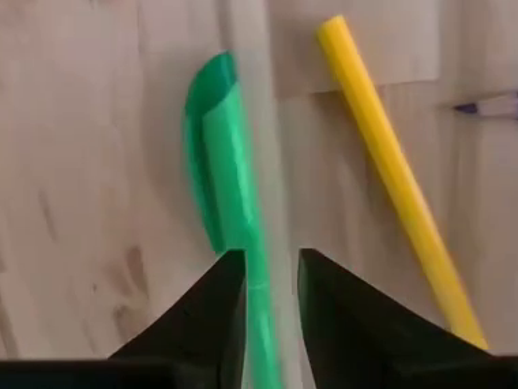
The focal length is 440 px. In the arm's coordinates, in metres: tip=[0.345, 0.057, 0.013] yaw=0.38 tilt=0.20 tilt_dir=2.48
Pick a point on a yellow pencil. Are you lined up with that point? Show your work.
Yellow pencil: pixel (337, 40)
Where the gripper would land: (278, 242)
Offset right in the image ≈ 0.015 m
Offset up in the image ≈ 0.056 m
Image right, in the arm's axes = (cos(yaw), sin(yaw)) = (cos(0.38), sin(0.38)) = (0.929, 0.371)
Image up, in the arm's axes = (-sin(yaw), cos(yaw)) = (-0.371, 0.929)
Move = offset right × image right + offset up × image up = 0.015 × (0.929, 0.371) + 0.056 × (-0.371, 0.929) = (-0.007, 0.058) m
New position = tip + move = (0.345, 0.057) + (-0.007, 0.058) = (0.338, 0.115) m
Length of the move = √((-0.007)² + 0.058²) = 0.058 m
Lined up (within 0.02 m)? 0.058 ≥ 0.02, so no
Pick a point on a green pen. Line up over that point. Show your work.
Green pen: pixel (216, 127)
Where the gripper would land: (278, 242)
Offset right in the image ≈ -0.016 m
Offset up in the image ≈ 0.033 m
Image right, in the arm's axes = (cos(yaw), sin(yaw)) = (cos(0.38), sin(0.38)) = (0.929, 0.371)
Image up, in the arm's axes = (-sin(yaw), cos(yaw)) = (-0.371, 0.929)
Move = offset right × image right + offset up × image up = -0.016 × (0.929, 0.371) + 0.033 × (-0.371, 0.929) = (-0.027, 0.025) m
New position = tip + move = (0.345, 0.057) + (-0.027, 0.025) = (0.318, 0.082) m
Length of the move = √((-0.027)² + 0.025²) = 0.037 m
Lined up before the move (within 0.02 m)? 0.037 ≥ 0.02, so no
